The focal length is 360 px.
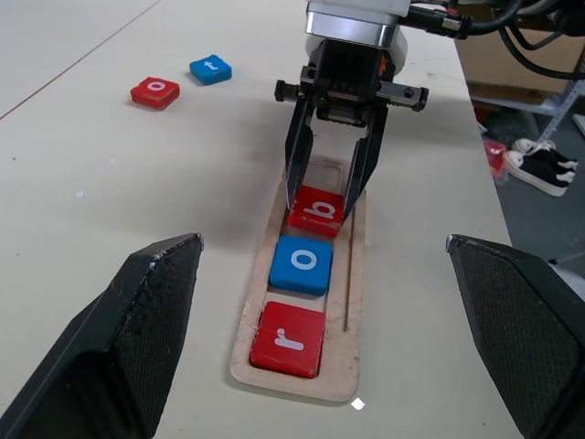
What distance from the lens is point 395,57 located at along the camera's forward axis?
0.206m

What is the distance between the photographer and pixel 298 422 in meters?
0.154

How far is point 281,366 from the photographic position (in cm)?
16.2

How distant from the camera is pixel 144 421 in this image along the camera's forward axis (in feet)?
0.218

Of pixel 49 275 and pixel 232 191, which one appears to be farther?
pixel 232 191

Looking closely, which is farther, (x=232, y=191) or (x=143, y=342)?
(x=232, y=191)

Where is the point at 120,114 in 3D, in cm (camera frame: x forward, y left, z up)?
(29.6, 14.3, 8.8)

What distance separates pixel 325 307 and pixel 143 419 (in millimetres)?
132

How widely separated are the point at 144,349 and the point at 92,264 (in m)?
0.155

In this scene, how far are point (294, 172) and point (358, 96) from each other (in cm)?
5.7

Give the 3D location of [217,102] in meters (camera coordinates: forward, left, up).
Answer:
(0.321, 0.068, 0.105)

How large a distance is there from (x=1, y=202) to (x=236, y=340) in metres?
0.176

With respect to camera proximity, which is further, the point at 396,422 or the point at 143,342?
the point at 396,422

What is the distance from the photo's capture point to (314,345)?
16.8 cm

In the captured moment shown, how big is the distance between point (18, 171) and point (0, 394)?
153 millimetres

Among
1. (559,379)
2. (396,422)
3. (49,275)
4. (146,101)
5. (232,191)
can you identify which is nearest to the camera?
(559,379)

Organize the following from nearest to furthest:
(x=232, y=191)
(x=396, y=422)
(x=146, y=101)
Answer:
(x=396, y=422)
(x=232, y=191)
(x=146, y=101)

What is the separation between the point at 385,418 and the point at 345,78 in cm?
17.3

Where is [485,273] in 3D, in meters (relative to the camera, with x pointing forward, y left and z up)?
(0.084, -0.045, -0.012)

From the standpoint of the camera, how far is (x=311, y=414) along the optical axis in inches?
6.15

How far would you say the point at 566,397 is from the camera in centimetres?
6.1

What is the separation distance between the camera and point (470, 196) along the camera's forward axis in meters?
0.262

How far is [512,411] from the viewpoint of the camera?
73mm
